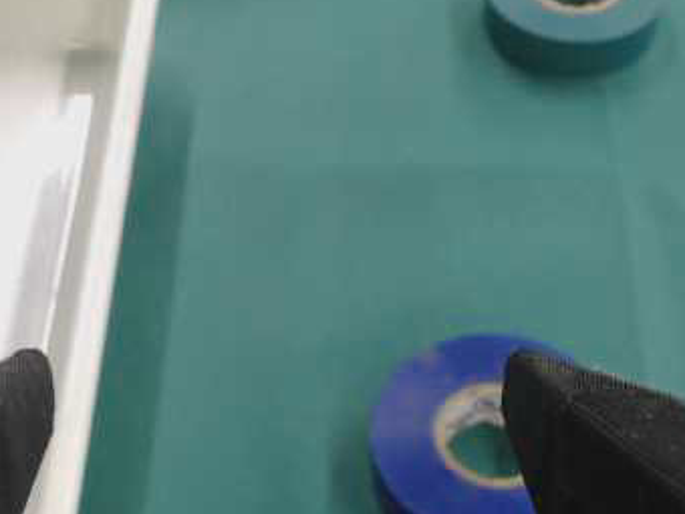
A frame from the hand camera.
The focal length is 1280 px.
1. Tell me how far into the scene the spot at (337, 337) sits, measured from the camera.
Measured from the camera, the spot at (337, 337) is 43.4 cm away.
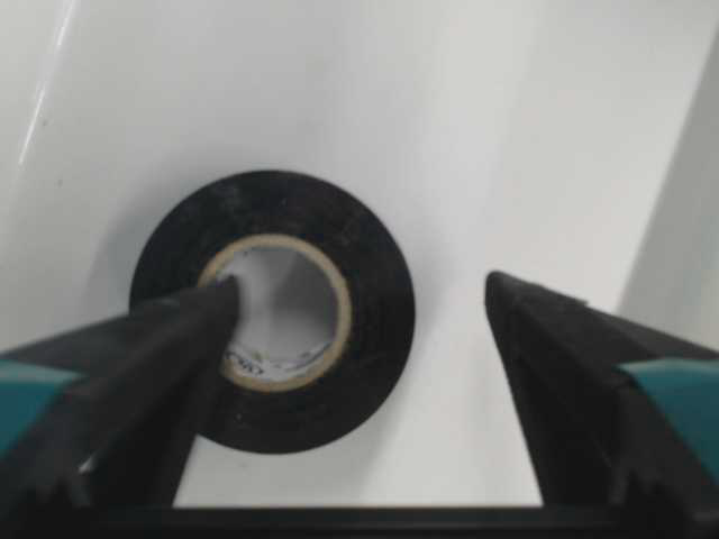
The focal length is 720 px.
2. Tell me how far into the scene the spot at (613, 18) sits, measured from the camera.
Measured from the camera, the spot at (613, 18) is 18.1 cm away.
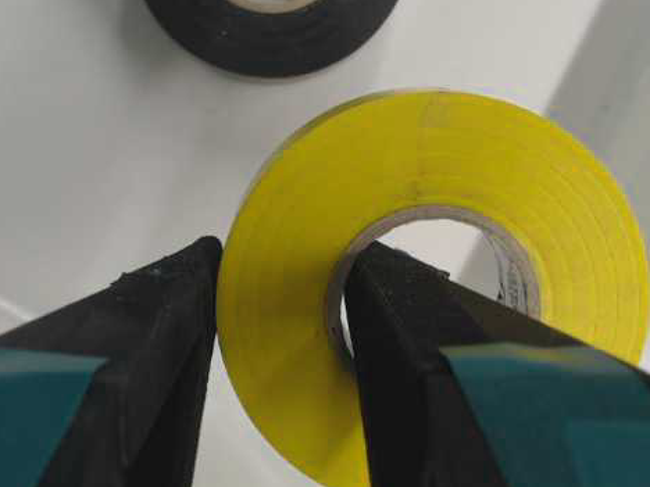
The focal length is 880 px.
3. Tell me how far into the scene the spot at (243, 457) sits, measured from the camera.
Measured from the camera, the spot at (243, 457) is 23.3 cm away.
